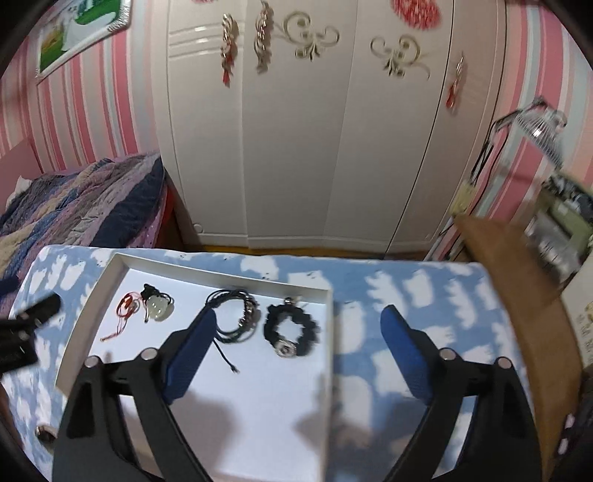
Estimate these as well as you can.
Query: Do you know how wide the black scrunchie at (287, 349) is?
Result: approximately 5.6 centimetres
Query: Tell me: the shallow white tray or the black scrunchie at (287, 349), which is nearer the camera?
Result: the shallow white tray
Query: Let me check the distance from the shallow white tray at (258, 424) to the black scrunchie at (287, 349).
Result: approximately 9.4 centimetres
